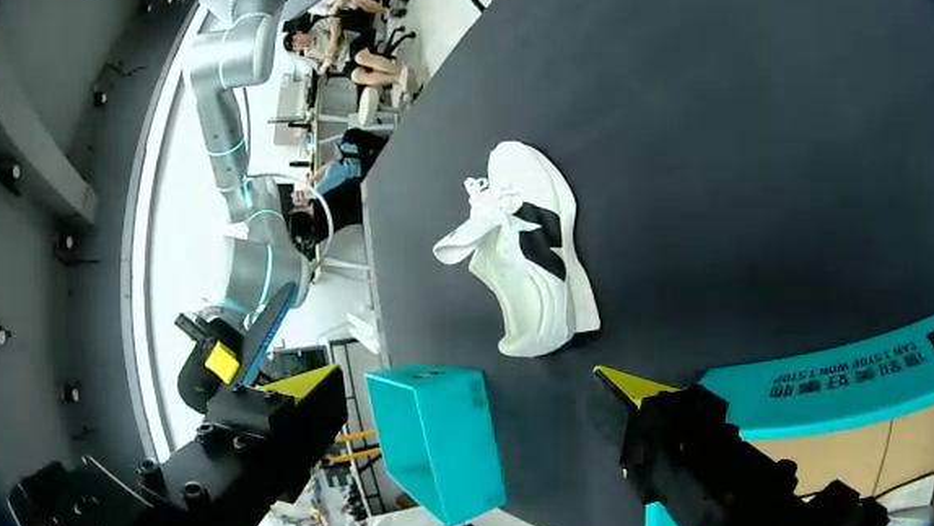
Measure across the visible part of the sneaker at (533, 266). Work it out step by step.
Real size ≈ 23.6 cm
Edges: (474, 179), (577, 331)
Apparent size = √((577 - 474)² + (331 - 179)²) = 184 px
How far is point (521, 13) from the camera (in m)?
0.478
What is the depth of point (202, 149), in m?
2.710
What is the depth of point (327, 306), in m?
3.057
